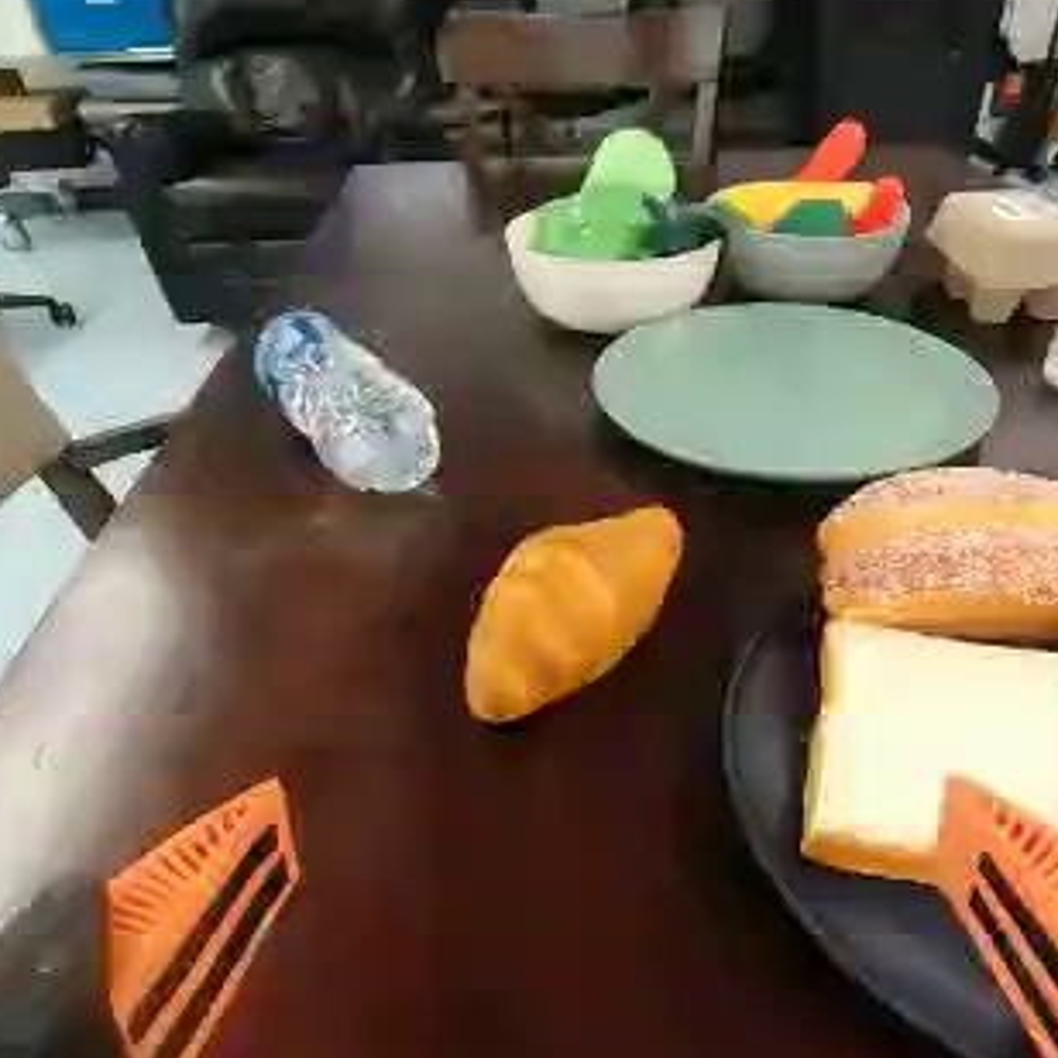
camera proximity the orange-brown croissant located at 571,613 vs the empty green plate located at 791,389: The orange-brown croissant.
measured distance the empty green plate located at 791,389 to the carton located at 1015,252: 23.1 centimeters.
the carton located at 1015,252 depth: 60.4 centimeters.
distance from camera to the black plate located at 912,966: 23.9 centimeters.
the orange-brown croissant located at 571,613 est. width: 6.6 centimeters.
